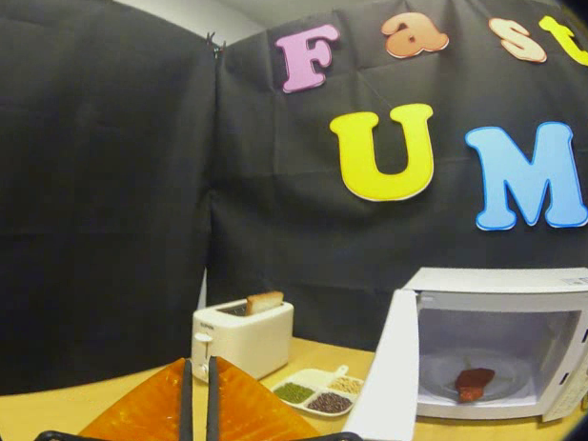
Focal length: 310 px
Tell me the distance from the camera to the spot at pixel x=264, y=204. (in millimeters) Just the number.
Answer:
993
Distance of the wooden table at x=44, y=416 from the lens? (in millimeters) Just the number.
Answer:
271
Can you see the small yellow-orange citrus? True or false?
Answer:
false
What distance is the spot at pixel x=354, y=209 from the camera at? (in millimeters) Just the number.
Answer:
856
